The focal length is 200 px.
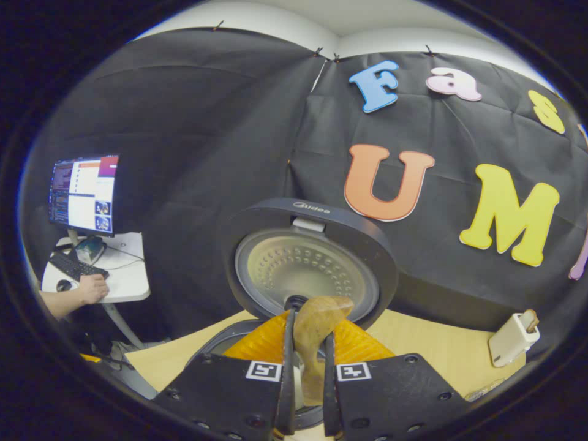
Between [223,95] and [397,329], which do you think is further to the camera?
[223,95]

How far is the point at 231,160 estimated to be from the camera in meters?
0.78

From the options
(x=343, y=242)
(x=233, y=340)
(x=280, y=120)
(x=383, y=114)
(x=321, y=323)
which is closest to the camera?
(x=321, y=323)

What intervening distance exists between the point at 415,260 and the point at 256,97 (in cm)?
100.1

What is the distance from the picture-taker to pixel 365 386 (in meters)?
0.04

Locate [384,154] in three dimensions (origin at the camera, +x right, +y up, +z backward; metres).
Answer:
(0.346, 0.305, -0.699)

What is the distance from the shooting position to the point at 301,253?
0.527 ft

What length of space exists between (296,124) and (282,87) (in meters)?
0.25

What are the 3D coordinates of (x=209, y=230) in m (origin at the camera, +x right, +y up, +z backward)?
(-0.365, -0.042, -0.822)

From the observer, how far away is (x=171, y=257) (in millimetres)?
780

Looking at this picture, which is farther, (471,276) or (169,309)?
(169,309)

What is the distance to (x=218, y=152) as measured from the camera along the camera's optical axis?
755 mm

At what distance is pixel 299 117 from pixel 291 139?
0.16 metres

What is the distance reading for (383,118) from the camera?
694 millimetres

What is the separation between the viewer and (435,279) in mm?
548

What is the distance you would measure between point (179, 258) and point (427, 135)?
3.867ft

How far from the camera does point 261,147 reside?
0.85m
